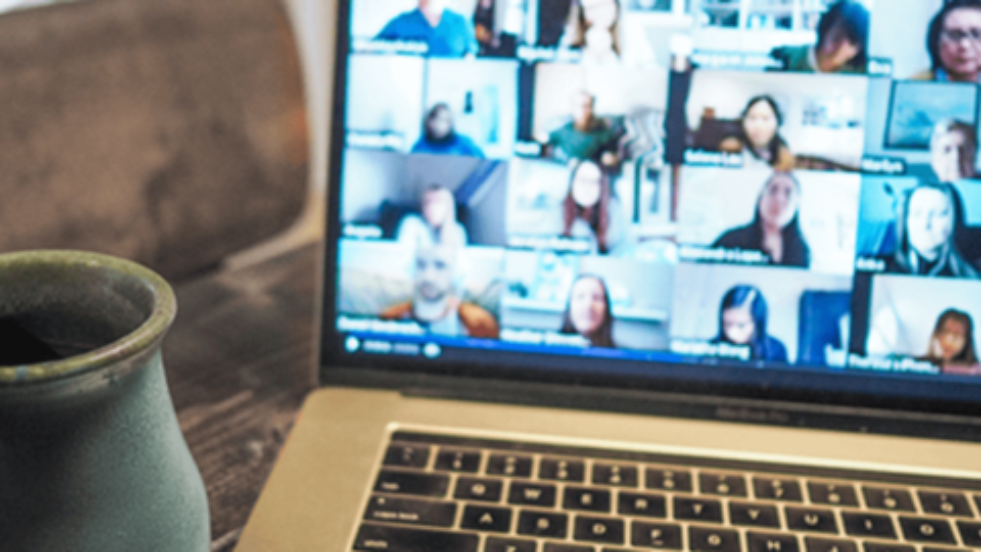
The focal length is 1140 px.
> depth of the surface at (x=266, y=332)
515 millimetres
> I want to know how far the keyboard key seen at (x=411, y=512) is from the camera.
371 millimetres
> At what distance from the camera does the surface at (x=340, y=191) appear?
425 millimetres
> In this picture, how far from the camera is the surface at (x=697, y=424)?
419 millimetres
